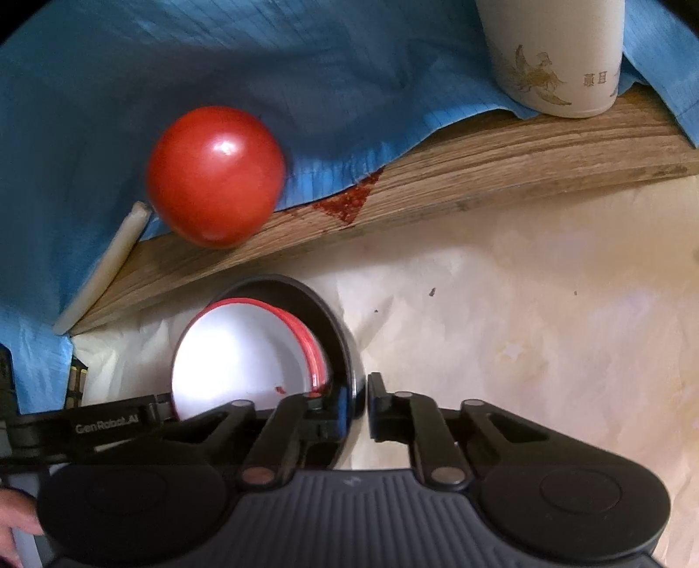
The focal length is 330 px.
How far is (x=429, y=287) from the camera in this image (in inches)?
7.35

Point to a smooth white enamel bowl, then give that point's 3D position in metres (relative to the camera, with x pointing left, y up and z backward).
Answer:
(236, 354), at (0.059, -0.025, -0.155)

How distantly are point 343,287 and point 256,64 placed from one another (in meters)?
0.141

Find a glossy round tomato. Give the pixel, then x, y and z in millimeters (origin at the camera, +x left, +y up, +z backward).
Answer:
(216,177), at (59, 54, -122)

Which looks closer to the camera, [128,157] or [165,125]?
[165,125]

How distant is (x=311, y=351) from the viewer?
140 mm

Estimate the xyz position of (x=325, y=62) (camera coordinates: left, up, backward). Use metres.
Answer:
(0.014, 0.119, -0.127)

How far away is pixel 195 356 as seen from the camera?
157 mm

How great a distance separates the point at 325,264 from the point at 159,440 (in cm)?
16.1

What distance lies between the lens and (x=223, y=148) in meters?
0.119

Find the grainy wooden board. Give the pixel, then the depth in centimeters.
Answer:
(481, 175), 12.0 centimeters

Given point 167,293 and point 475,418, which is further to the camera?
point 167,293

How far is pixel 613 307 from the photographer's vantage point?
13.6cm

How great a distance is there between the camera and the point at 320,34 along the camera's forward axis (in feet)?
0.360

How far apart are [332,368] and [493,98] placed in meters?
0.140

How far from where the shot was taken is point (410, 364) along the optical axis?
0.180 m

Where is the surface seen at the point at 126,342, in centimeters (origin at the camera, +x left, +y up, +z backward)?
(27.6, -4.6, -32.0)

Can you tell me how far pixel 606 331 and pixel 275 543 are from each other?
0.177 metres

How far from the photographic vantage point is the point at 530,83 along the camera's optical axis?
9.9 cm
